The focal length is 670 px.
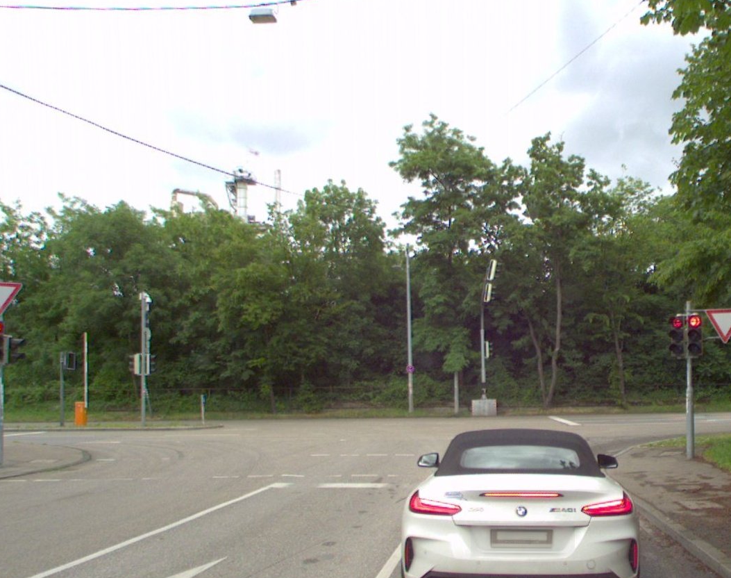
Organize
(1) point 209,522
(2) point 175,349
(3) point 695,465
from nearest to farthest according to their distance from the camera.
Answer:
(1) point 209,522 → (3) point 695,465 → (2) point 175,349

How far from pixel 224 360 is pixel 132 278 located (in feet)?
23.1

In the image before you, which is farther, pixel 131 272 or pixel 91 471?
pixel 131 272

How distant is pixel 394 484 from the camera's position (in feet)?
38.8

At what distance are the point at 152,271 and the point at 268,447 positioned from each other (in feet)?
80.1

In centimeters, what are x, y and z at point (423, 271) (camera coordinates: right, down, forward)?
(372, -101, 4159)

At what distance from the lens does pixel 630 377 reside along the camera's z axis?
1512 inches

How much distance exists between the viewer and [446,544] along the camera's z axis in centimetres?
447

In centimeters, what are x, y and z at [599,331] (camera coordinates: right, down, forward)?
(1393, 230, 3846)

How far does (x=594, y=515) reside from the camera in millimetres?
4357

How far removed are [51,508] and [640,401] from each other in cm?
3475

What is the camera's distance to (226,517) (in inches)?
355

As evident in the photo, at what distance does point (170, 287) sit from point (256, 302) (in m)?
10.1

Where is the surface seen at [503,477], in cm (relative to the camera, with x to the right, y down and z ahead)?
(103, 138, 483)

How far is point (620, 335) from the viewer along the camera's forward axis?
37837 mm

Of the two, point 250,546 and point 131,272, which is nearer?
point 250,546

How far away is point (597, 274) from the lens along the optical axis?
43.2 m

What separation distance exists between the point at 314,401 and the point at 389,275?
30.3 feet

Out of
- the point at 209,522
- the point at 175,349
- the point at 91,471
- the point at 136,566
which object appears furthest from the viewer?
the point at 175,349

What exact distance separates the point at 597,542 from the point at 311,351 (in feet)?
120

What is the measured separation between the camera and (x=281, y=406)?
137ft

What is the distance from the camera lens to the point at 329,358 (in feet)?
137

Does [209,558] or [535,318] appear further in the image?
[535,318]
